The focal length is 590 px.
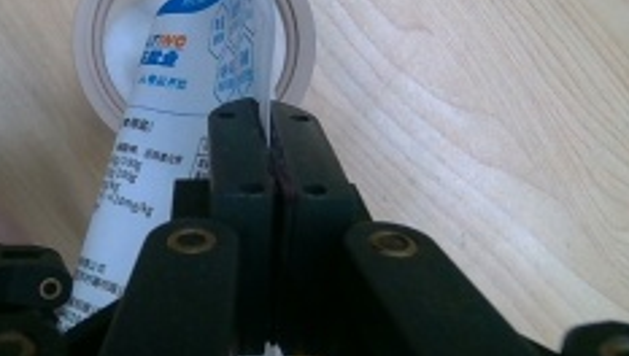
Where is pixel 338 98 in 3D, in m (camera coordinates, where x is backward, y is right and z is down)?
(-0.293, 0.011, -0.039)

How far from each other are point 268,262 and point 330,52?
21.9 cm

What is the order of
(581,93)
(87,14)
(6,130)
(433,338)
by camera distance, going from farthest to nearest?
(581,93)
(6,130)
(87,14)
(433,338)

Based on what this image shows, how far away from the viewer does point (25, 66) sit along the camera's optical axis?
0.252 meters

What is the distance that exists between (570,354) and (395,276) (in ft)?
0.060

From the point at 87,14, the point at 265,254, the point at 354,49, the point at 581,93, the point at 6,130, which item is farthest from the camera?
the point at 581,93

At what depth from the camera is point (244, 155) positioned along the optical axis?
0.301 feet

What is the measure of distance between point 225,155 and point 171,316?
0.036 m

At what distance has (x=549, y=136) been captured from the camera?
0.323 m

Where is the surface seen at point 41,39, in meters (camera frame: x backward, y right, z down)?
(-0.253, -0.127, -0.065)

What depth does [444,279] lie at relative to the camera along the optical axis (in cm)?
7.2

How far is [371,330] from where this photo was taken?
70mm

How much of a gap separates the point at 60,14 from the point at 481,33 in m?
0.209

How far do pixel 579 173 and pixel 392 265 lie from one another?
11.20 inches

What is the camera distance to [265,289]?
8.5 centimetres

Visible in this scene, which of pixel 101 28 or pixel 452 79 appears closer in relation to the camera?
pixel 101 28

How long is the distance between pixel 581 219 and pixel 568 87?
6.8 cm

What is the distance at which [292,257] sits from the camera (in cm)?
8.3

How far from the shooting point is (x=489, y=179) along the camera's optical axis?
31.6cm

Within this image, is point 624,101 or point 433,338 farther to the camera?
point 624,101

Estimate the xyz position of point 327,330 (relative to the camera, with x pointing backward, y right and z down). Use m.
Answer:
(-0.085, 0.001, 0.021)

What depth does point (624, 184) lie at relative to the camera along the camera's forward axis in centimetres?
33.6

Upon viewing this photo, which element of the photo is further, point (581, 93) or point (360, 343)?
point (581, 93)
